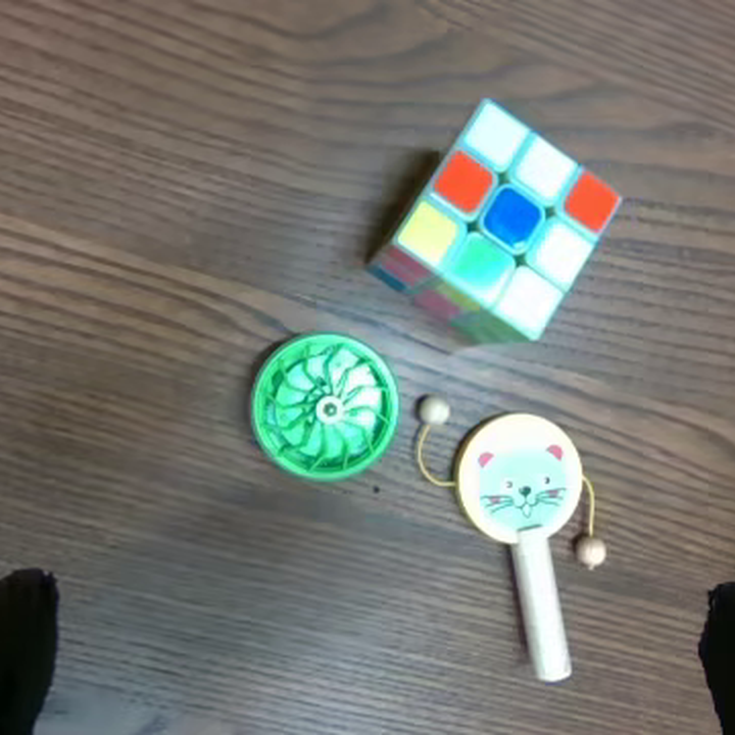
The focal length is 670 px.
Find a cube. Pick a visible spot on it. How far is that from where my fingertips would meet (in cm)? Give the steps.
Where the fingertips would meet: at (379, 604), depth ≈ 9.5 cm
Cube: at (484, 256), depth ≈ 20.5 cm
Forward = object depth − fingertip depth = 20.5 − 9.5 = 11.0 cm
Right of the fingertips ≈ 3.1 cm
Down from the fingertips ≈ -6.9 cm
Total distance = √(forward² + right² + down²) = √(11.0² + 3.1² + (-6.9)²) = 13.3 cm
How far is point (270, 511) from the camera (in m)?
0.25
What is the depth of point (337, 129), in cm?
25.3
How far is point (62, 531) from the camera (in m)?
0.24
